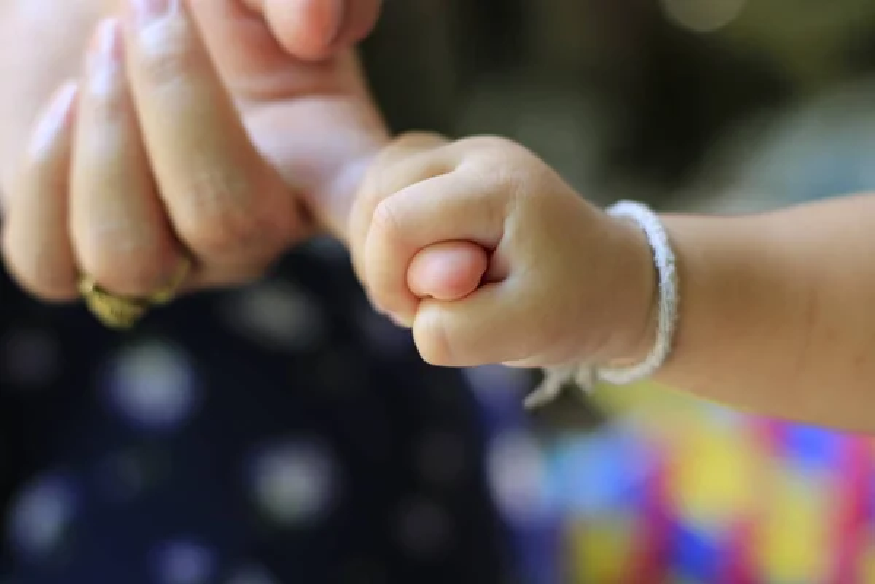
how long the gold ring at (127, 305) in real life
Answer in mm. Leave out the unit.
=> 19
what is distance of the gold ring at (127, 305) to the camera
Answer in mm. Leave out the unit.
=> 308
